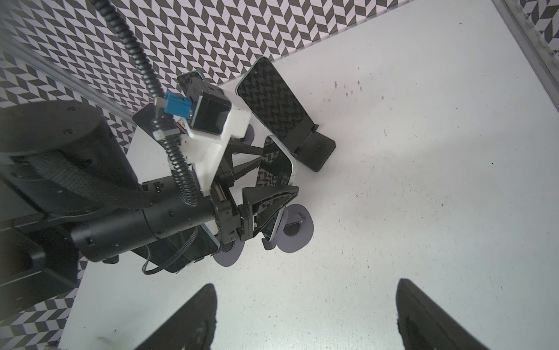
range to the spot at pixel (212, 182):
201 millimetres
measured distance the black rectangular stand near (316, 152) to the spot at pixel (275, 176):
159 millimetres
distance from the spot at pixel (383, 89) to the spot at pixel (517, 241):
305 millimetres
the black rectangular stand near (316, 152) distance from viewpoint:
391 millimetres
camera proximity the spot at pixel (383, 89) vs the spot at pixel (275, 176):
the spot at pixel (275, 176)
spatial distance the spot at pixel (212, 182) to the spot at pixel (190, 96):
79 millimetres
